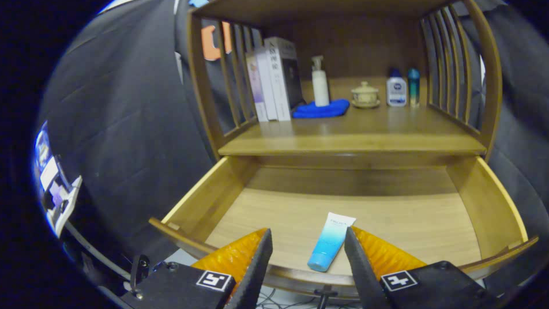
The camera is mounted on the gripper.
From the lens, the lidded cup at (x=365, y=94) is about 467 mm away.
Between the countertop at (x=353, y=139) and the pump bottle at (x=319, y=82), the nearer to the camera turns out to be the countertop.
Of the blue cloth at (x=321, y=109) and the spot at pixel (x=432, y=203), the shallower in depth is the spot at pixel (x=432, y=203).
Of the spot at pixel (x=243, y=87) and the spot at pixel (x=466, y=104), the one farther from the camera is the spot at pixel (x=243, y=87).
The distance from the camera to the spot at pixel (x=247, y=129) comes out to 511 mm.
